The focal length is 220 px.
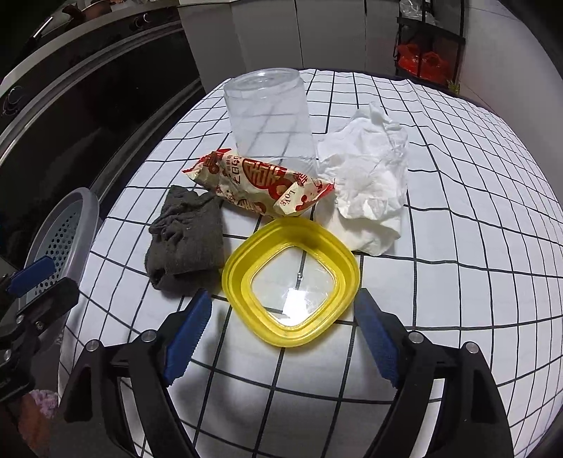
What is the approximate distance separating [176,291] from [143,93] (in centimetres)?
65.2

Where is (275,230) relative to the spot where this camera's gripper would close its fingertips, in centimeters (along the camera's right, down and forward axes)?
(-0.6, -4.3, 1.4)

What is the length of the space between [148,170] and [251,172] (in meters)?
0.190

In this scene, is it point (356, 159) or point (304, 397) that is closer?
point (304, 397)

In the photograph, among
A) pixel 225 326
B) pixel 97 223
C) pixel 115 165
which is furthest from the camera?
pixel 115 165

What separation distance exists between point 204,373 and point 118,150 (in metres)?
0.591

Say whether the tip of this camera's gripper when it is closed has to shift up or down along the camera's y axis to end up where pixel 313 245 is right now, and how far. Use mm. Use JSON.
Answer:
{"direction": "up", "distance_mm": 33}

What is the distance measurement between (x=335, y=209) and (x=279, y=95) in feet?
0.262

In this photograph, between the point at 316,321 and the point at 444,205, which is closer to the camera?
the point at 316,321

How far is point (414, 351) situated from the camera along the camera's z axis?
6.2 centimetres

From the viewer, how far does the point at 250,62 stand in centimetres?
96.2

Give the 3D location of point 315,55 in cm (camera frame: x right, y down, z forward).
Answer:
(18.6, -103.0, 86.6)

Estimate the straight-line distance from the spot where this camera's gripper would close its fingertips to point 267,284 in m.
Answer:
0.017

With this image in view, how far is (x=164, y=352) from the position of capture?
64mm

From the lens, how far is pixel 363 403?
0.092 m

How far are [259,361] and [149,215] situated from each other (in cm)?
17.6

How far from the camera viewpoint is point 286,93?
10.0cm

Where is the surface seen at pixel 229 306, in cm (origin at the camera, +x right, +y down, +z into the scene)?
(-3.5, 4.3, 13.5)

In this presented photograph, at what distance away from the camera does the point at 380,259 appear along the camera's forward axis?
0.444 ft

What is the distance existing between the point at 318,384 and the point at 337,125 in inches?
9.98

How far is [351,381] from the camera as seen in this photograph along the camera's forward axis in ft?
0.331

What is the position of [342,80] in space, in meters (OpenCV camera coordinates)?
(0.112, -0.297, 0.308)

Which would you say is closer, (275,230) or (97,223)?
(275,230)

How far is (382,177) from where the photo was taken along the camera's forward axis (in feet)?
0.413

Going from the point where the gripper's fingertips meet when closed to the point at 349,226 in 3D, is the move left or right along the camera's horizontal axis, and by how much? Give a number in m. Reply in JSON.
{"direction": "right", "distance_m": 0.042}

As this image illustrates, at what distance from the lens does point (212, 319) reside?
132mm

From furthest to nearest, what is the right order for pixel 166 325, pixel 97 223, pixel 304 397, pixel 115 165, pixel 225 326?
pixel 115 165, pixel 97 223, pixel 225 326, pixel 304 397, pixel 166 325
